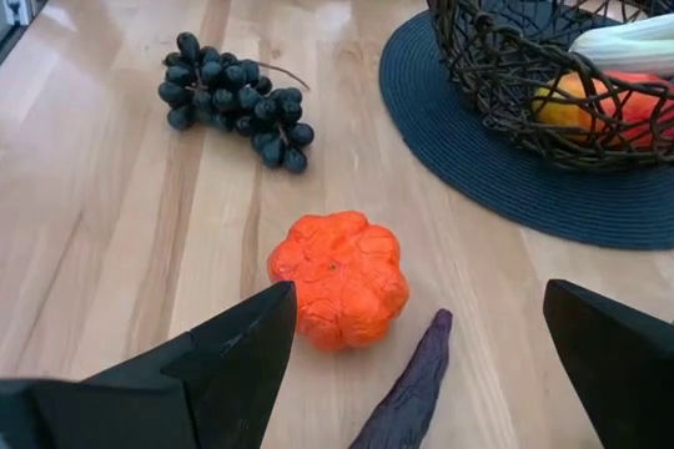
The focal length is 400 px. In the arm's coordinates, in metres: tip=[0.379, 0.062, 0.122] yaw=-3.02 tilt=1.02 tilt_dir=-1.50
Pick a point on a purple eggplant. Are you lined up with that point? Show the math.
Purple eggplant: pixel (410, 382)
Spot straight below the gripper: (385, 402)
Error right in the picture ~ 0.012 m
Error up in the picture ~ 0.011 m
Picture right, in the arm's axes = (cos(yaw), sin(yaw)) = (cos(-3.02), sin(-3.02)) = (-0.993, -0.121)
Picture up, in the arm's axes = (-sin(yaw), cos(yaw)) = (0.121, -0.993)
Move = error right * picture right + error up * picture up = 0.012 * (-0.993, -0.121) + 0.011 * (0.121, -0.993) = (-0.011, -0.012) m
Goal = tip + move = (0.379, 0.062) + (-0.011, -0.012) = (0.368, 0.050) m
Distance to move = sqrt((-0.011)**2 + (-0.012)**2) = 0.016 m
Lined up (within 0.02 m)? 0.016 < 0.02, so yes
